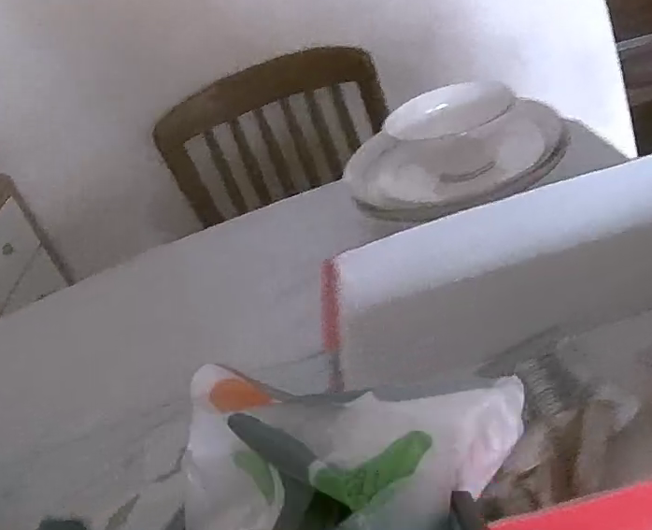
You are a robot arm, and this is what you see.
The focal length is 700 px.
Report the depth value at point <77, 222>. Use m. A rough figure will do. Answer: 1.5m, roughly.
Report the depth value at point <150, 322>. Use m. A rough figure will do. Answer: 0.7m, roughly.
Report the depth value at point <298, 118>. Use m. A rough figure will do. Answer: 1.3m, roughly.
Report the depth value at point <594, 51>. Use m. A rough figure will do. Answer: 1.3m, roughly.
Report the depth value at point <650, 325>. Use m. A rough figure will do. Answer: 0.4m, roughly.
